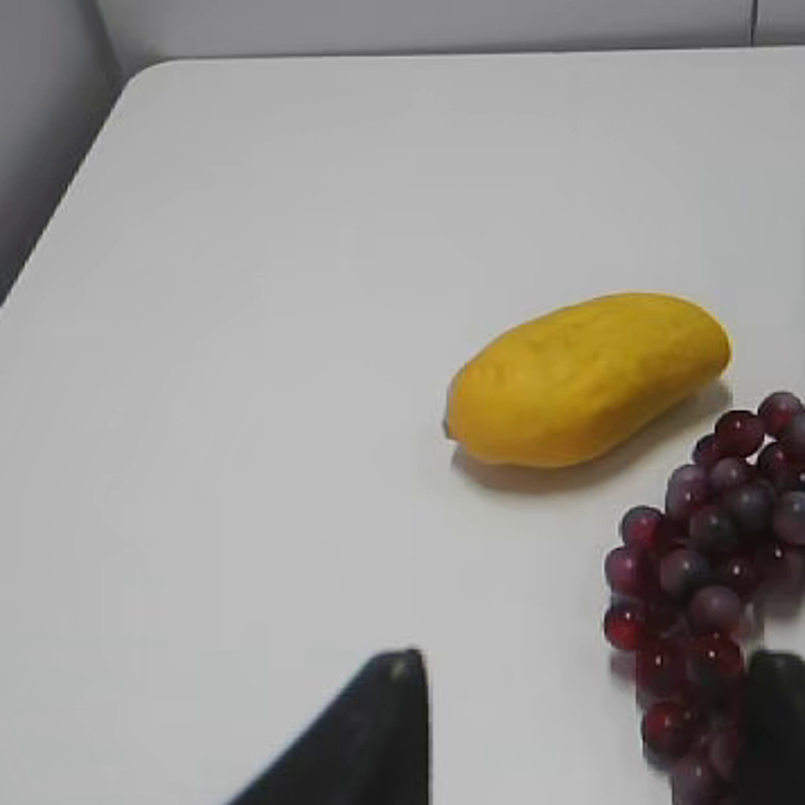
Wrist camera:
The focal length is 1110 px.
How long is the blunt pale-yellow fruit near (587, 379), measured along its longest visible side? A rough figure will do.
12 centimetres
In this picture, how far from the camera is the blunt pale-yellow fruit near (587, 379)? A rough figure will do.
42 centimetres
Grasp planning: width of the blunt pale-yellow fruit near (587, 379)? A rough figure will do.
6 centimetres
